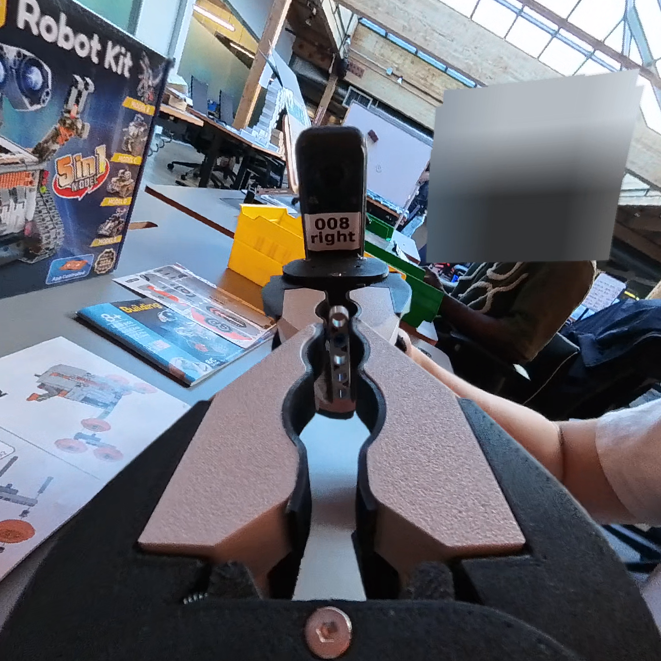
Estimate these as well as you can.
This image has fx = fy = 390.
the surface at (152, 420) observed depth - 288 mm.
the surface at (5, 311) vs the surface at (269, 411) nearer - The surface at (269, 411).
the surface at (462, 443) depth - 80 mm.
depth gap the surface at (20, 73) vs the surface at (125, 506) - 195 mm.
